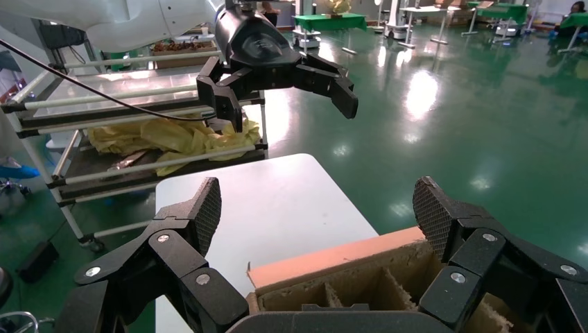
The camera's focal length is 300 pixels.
Report the depth value at the white table @ <257, 202>. No need to be exact. roughly 962 millimetres
